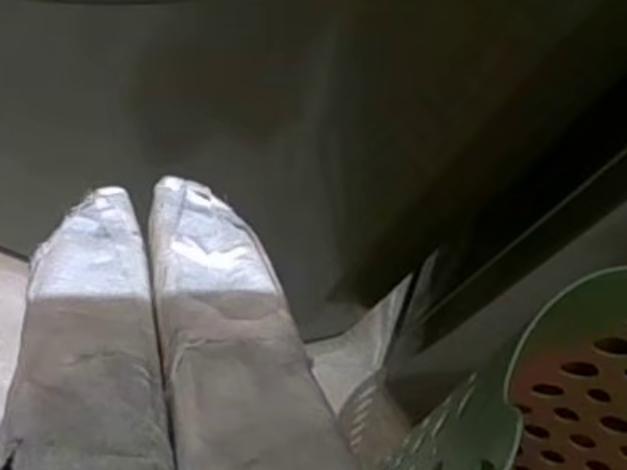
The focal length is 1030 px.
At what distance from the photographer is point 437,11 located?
420 mm

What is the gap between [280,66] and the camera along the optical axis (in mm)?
468

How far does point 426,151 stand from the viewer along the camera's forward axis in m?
0.507

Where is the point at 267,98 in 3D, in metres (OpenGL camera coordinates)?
(-0.023, 0.064, -0.494)

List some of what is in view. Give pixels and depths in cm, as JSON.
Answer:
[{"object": "washer", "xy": [23, 48], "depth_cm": 49.6}]

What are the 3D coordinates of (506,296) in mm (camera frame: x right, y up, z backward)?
(100, -34, -604)

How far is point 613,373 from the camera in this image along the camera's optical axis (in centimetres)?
55.2

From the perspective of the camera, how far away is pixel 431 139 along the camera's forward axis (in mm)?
498

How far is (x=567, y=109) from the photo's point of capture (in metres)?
0.475

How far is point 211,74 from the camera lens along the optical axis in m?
0.485

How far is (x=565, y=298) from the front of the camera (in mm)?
498
